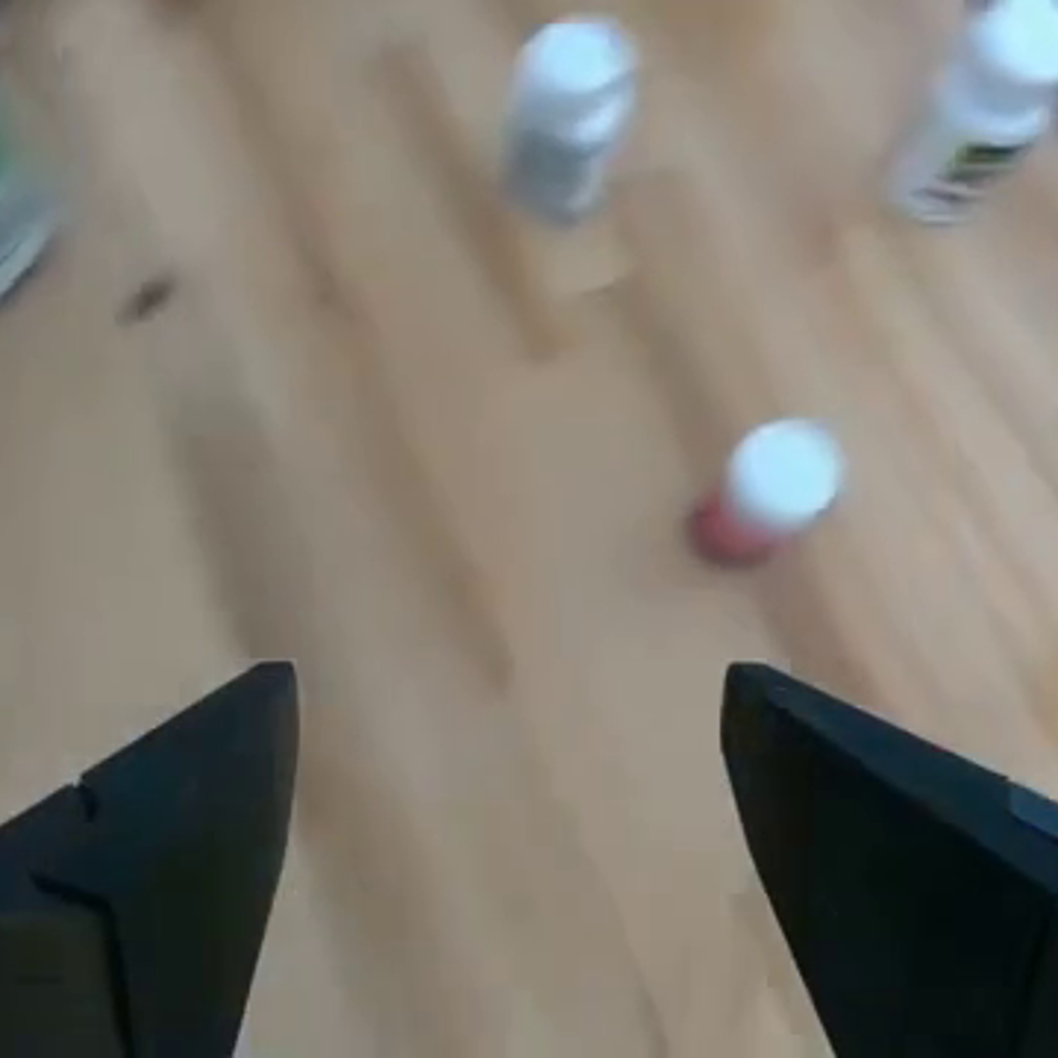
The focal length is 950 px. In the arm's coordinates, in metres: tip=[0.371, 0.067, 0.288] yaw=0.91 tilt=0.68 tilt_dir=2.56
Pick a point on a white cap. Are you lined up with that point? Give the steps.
White cap: at (765, 489)
Spot straight below the gripper: (504, 806)
Error right in the picture ≈ 0.098 m
Error up in the picture ≈ 0.109 m
Picture right, in the arm's axes = (cos(yaw), sin(yaw)) = (cos(0.91), sin(0.91)) = (0.614, 0.790)
Picture up, in the arm's axes = (-sin(yaw), cos(yaw)) = (-0.790, 0.614)
Move = error right * picture right + error up * picture up = 0.098 * (0.614, 0.790) + 0.109 * (-0.790, 0.614) = (-0.026, 0.144) m
Goal = tip + move = (0.371, 0.067) + (-0.026, 0.144) = (0.345, 0.211) m
Distance to move = sqrt((-0.026)^2 + 0.144^2) = 0.146 m
Lined up (within 0.02 m)? 0.146 >= 0.02, so no
